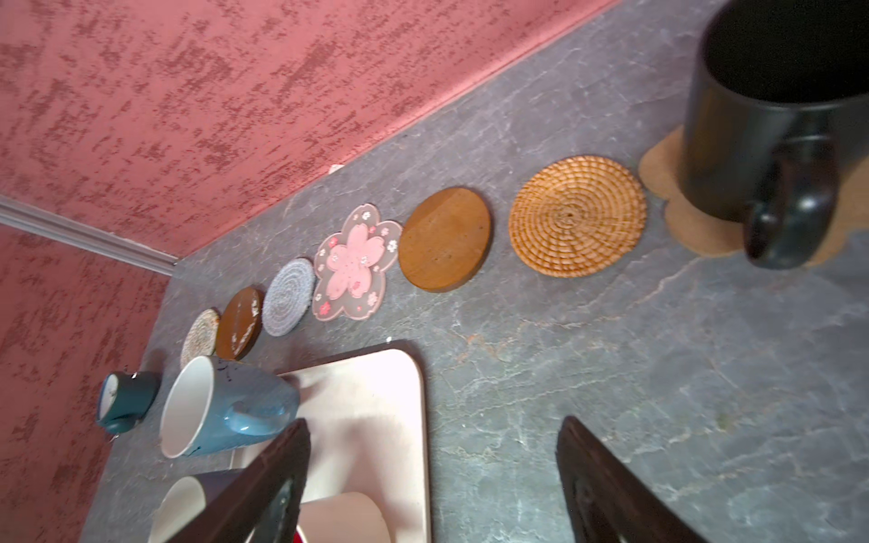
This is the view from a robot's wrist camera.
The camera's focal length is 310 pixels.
If this shot were displayed mirrored, like a selfie preview, is the woven wicker disc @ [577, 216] on the left or right of the black mug?
Answer:
right
Of the statements the black mug is nearer or the woven wicker disc is nearer, regarding closeness to the lens, which one is an error?
Answer:
the woven wicker disc is nearer
If this photo were flipped top to bottom, which half would the black mug appear in, left or right?
Answer:
right
Reading the photo as a north-up map, which of the woven wicker disc or the black mug would you reach first when walking in from its northern edge?
Answer:
the black mug
Suppose scene points in front of the lens get negative z values. Which object's z is the minimum of the two, the black mug or the woven wicker disc?
Answer:
the woven wicker disc
If the woven wicker disc must end up exactly halfway across the photo, which way does it travel, right or left?
Answer:
left
